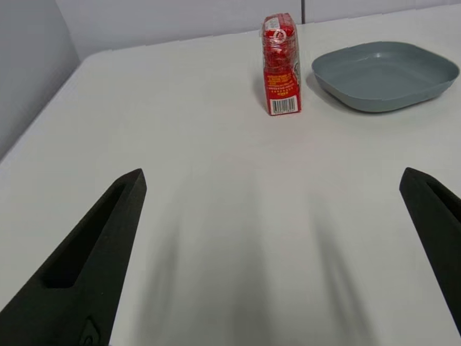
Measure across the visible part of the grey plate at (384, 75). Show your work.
Real span ~ 14.0 cm
Edges: (321, 86), (455, 64)
Span in the image = sqrt((455 - 321)**2 + (86 - 64)**2) = 136 px
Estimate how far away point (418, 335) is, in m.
0.178
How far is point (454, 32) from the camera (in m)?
0.476
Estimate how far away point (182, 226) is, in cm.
25.6
